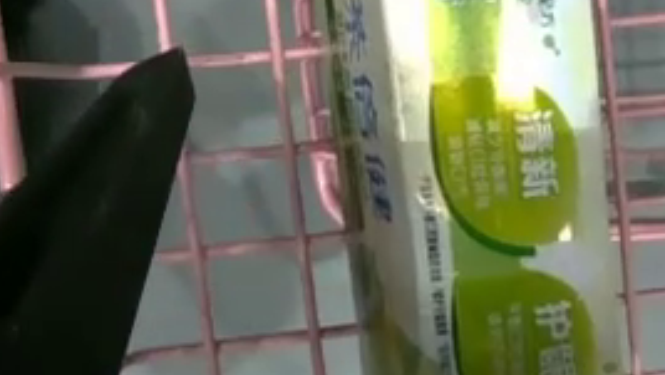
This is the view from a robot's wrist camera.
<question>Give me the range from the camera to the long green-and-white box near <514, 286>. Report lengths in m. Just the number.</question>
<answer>0.142</answer>
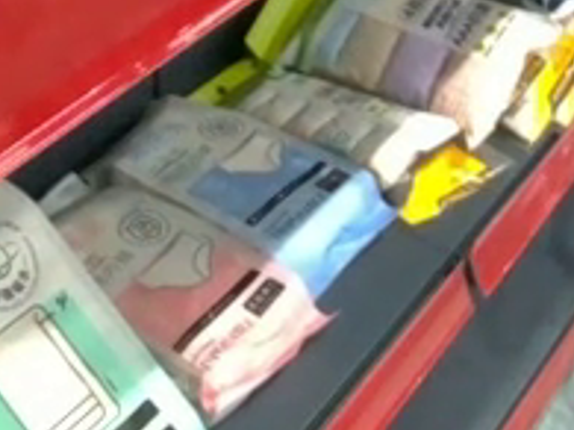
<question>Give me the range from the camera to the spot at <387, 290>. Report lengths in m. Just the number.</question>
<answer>0.699</answer>
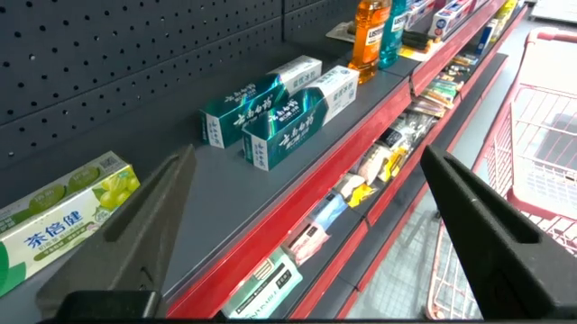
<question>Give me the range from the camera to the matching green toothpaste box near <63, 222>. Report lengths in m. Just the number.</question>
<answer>0.273</answer>
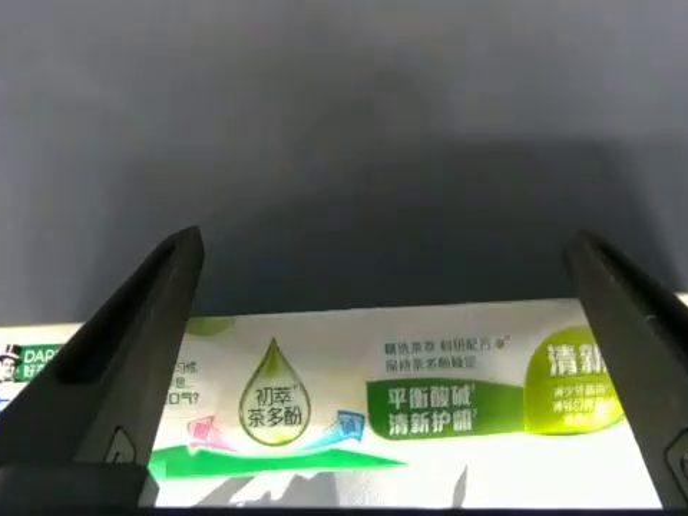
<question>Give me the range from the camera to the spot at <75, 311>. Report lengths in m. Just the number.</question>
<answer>0.164</answer>
